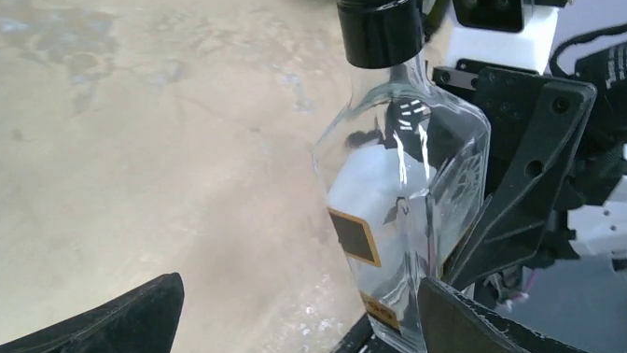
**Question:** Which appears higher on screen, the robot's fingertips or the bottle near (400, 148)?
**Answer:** the bottle near (400, 148)

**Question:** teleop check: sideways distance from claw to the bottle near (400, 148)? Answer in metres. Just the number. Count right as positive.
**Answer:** +0.039

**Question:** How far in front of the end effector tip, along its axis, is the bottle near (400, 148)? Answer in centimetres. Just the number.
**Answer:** 4.6

